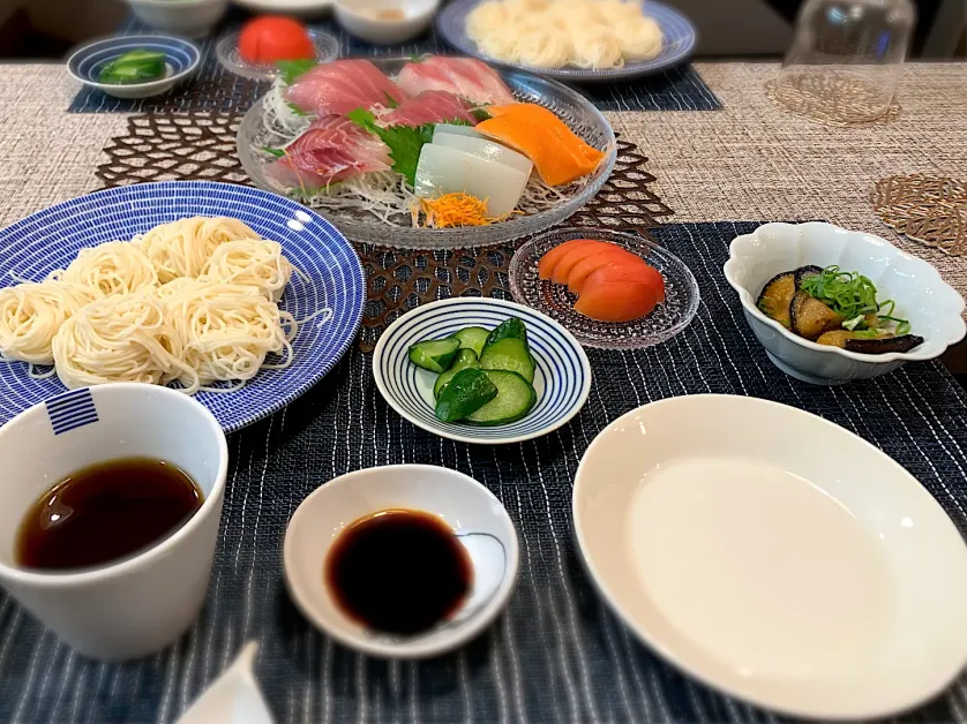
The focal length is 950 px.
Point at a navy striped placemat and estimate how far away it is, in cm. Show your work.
Location: (238, 92)
Endpoints: (72, 102), (695, 74)
Apparent span = sqrt((695 - 72)^2 + (102 - 74)^2) = 624 px
Physical span ≈ 47.3 cm
Distance from the camera = focal length * physical span / apparent span = 950 * 47.3 / 624 = 72.0 cm
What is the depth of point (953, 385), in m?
0.460
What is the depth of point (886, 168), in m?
0.626
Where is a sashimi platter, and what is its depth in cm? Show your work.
Location: (428, 149)
Endpoints: (238, 135), (615, 159)
Apparent span = sqrt((615 - 238)^2 + (159 - 135)^2) = 378 px
Physical span ≈ 22.6 cm
Distance from the camera = focal length * physical span / apparent span = 950 * 22.6 / 378 = 56.8 cm
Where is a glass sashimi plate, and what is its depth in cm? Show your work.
Location: (448, 238)
Endpoints: (257, 186), (614, 161)
Apparent span = sqrt((614 - 257)^2 + (186 - 161)^2) = 358 px
Physical span ≈ 21.1 cm
Distance from the camera = focal length * physical span / apparent span = 950 * 21.1 / 358 = 56.0 cm
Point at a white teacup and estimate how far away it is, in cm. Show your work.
Location: (59, 453)
Endpoints: (73, 391), (130, 656)
Apparent span = sqrt((130 - 73)^2 + (656 - 391)^2) = 271 px
Physical span ≈ 9.9 cm
Distance from the camera = focal length * physical span / apparent span = 950 * 9.9 / 271 = 34.7 cm
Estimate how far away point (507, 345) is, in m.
0.443
